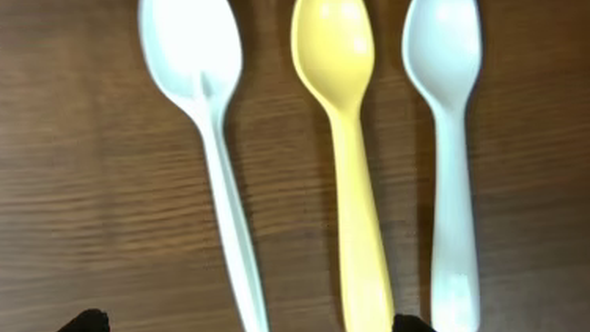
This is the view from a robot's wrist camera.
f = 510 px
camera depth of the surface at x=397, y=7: 21.8 centimetres
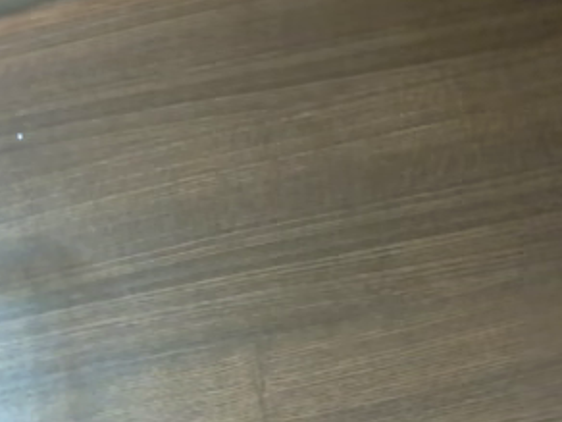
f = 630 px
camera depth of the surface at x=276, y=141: 41.7 centimetres
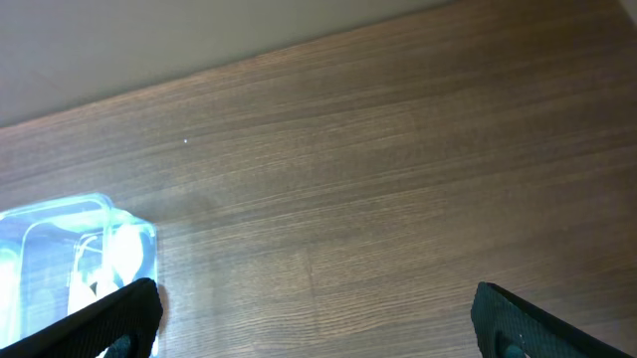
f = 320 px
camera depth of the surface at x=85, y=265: 39.7 centimetres
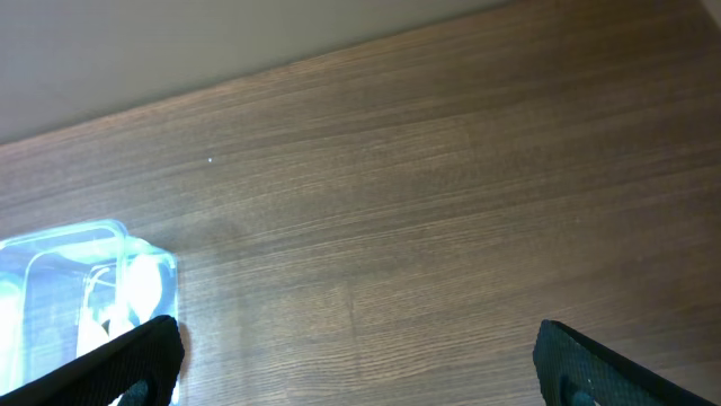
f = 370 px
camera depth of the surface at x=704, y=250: 34.8 centimetres
